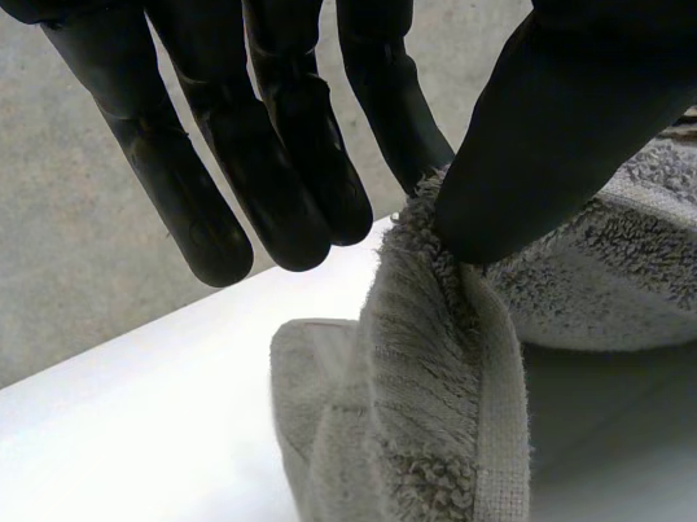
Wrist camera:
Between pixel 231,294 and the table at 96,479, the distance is 13.3 inches.
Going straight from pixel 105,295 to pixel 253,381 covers 12.8 inches.
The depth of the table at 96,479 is 14.6 inches.
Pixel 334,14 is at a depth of 28.4 inches.
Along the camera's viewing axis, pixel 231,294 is 27.0 inches out.
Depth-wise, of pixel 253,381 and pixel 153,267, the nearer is pixel 253,381.
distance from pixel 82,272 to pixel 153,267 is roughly 3.3 inches
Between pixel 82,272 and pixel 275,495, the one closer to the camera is pixel 275,495.
